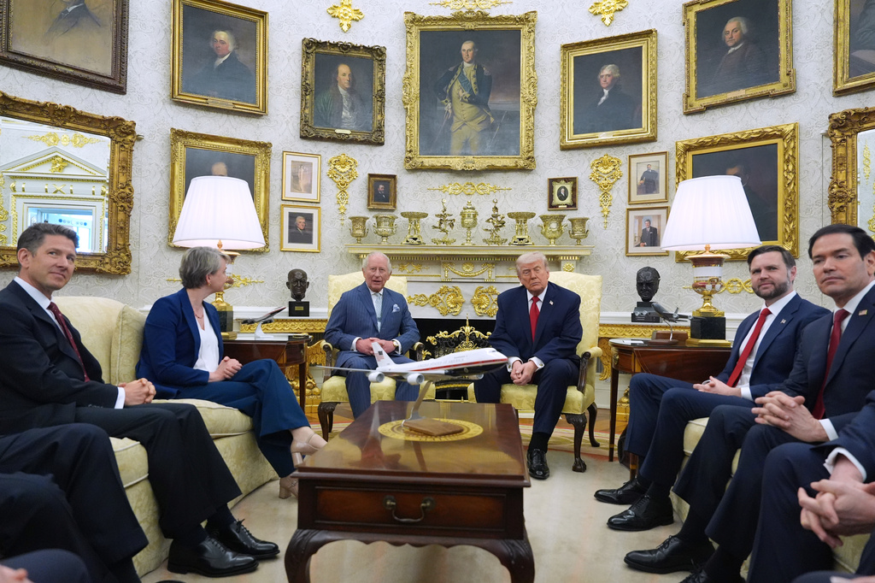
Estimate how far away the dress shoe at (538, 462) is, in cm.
334.8
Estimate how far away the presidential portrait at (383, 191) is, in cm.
563.0
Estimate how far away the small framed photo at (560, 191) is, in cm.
550.0
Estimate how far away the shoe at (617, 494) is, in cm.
280.9
